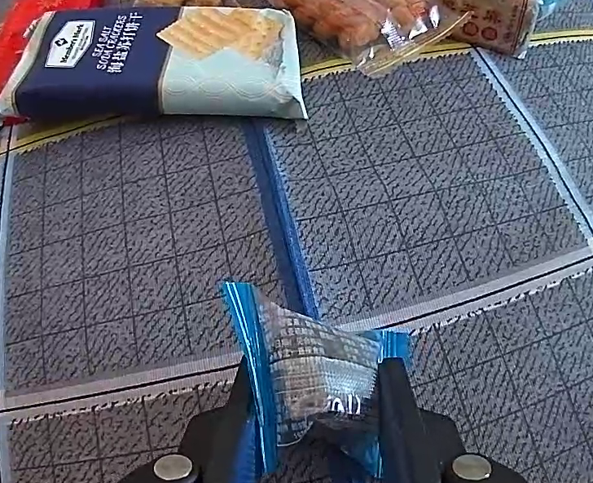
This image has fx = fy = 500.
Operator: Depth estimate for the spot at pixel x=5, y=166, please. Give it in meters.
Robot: 0.181 m
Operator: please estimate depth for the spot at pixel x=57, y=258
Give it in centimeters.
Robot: 15.8 cm
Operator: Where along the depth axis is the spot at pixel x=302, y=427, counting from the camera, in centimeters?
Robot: 10.6 cm
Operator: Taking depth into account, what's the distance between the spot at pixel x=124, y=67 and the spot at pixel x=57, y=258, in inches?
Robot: 2.9 in
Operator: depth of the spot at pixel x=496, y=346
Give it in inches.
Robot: 5.4 in
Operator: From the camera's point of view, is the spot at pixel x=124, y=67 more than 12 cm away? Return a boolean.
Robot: True
